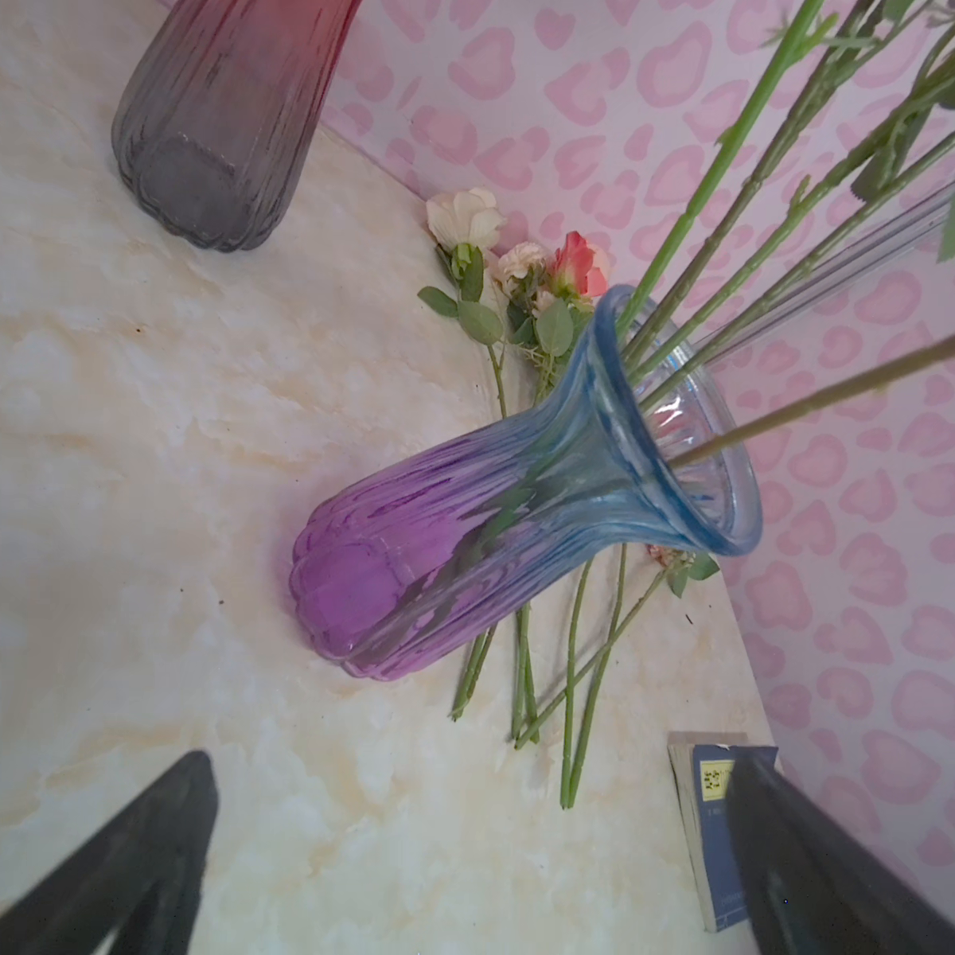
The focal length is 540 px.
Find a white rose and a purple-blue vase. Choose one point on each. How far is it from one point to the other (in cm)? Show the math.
White rose: at (466, 220), depth ~ 53.3 cm
Purple-blue vase: at (456, 532), depth ~ 23.4 cm
Difference in the image plane ~ 26.1 cm
Depth difference = 53.3 - 23.4 = 29.9 cm
Total distance = sqrt(difference in the image plane**2 + depth difference**2) = sqrt(26.1**2 + 29.9**2) = 39.7 cm
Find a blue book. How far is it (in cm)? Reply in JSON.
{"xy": [700, 750], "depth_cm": 49.0}
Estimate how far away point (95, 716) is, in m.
0.22
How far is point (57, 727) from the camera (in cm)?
21.2
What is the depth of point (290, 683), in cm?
28.1
